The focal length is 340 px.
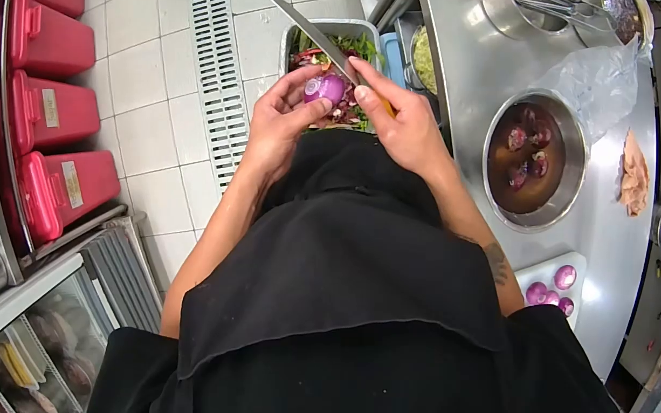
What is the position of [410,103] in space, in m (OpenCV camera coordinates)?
(0.085, -0.108, 0.334)

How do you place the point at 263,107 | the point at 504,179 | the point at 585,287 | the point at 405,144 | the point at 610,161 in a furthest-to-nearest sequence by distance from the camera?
the point at 585,287 > the point at 610,161 > the point at 504,179 > the point at 263,107 > the point at 405,144

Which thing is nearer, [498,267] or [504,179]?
[498,267]

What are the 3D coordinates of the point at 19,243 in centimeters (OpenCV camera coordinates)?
(-102.5, 13.7, 73.9)

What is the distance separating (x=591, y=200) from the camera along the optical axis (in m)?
0.594

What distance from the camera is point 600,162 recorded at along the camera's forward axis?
579 mm

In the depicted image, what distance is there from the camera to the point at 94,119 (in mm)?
1232

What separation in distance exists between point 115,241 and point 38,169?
0.452 metres

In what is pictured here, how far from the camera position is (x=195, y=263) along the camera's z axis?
14.36 inches

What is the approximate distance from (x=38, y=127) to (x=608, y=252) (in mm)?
1812

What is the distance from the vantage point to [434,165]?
0.342m

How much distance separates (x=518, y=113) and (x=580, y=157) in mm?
156

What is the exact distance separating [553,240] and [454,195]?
0.452 meters

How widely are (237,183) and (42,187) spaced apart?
3.150 ft

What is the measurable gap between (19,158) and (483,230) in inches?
51.98

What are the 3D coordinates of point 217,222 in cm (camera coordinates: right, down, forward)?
(-13.0, 2.0, 37.1)

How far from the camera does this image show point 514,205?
0.533 m

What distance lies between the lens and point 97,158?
1.184 metres

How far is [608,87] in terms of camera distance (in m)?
0.448

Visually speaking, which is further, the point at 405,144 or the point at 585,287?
the point at 585,287

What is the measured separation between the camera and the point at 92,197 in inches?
42.17

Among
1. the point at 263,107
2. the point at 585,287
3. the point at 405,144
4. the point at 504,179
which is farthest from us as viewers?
the point at 585,287
